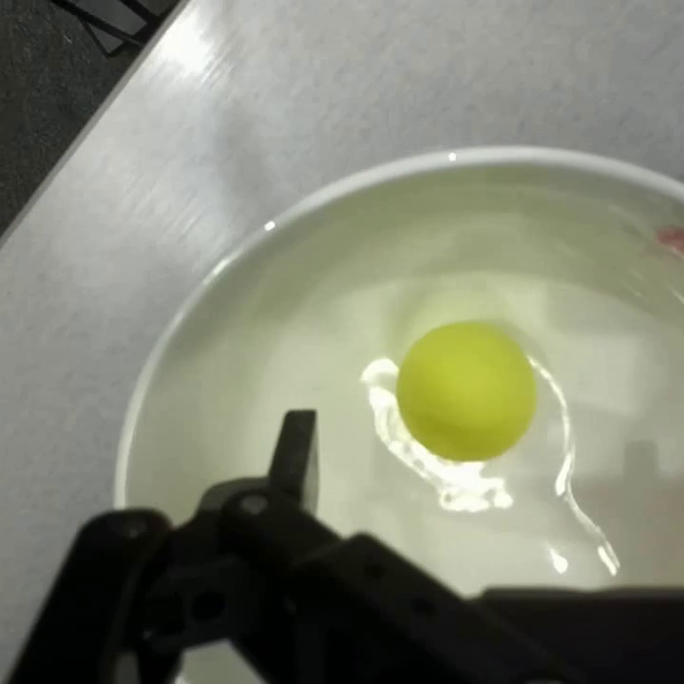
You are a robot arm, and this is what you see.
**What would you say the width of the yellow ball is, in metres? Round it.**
0.04 m

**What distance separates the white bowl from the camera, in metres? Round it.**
0.18 m

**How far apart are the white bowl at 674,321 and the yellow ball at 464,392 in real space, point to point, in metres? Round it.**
0.06 m

